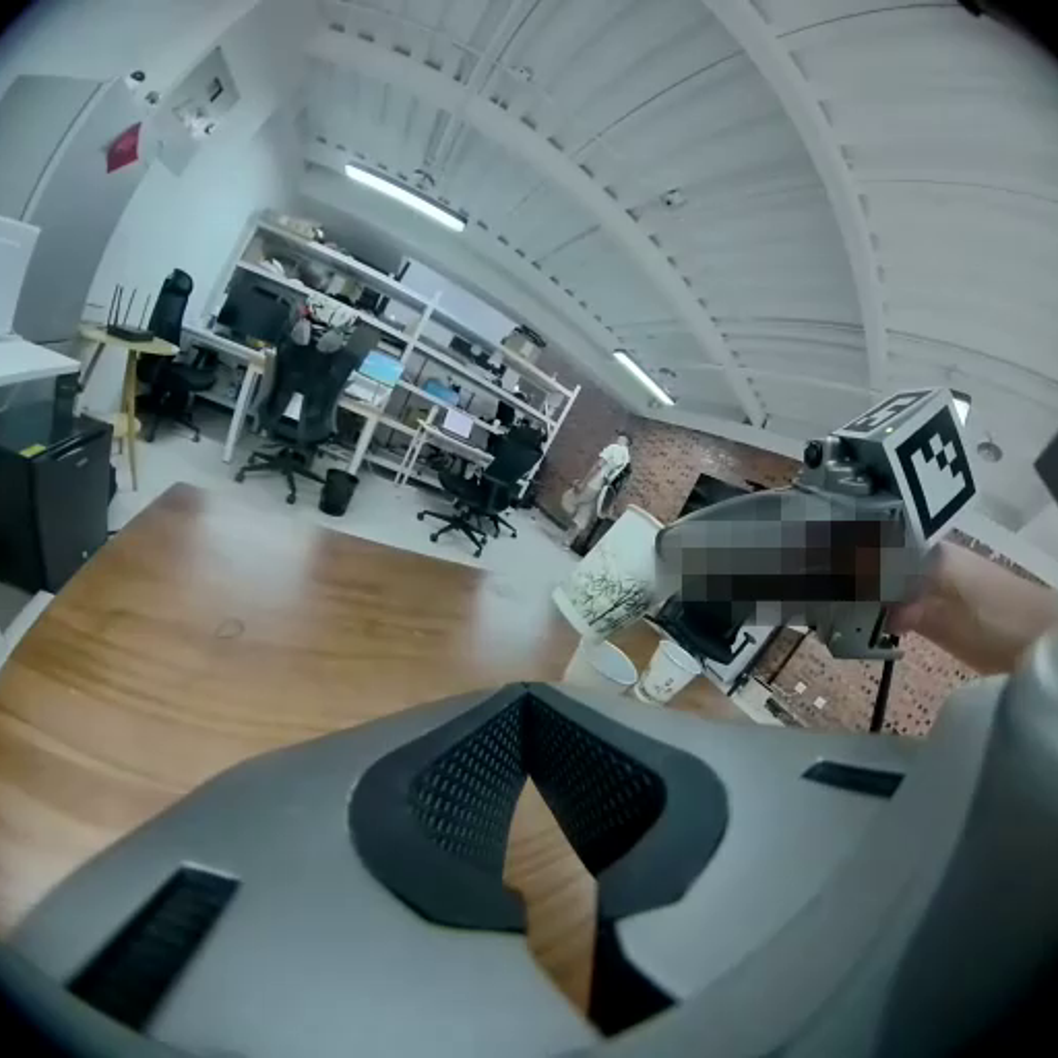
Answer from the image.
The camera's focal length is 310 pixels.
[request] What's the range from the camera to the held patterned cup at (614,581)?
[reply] 19.3 centimeters
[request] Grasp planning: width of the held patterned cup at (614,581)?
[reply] 5.5 centimeters
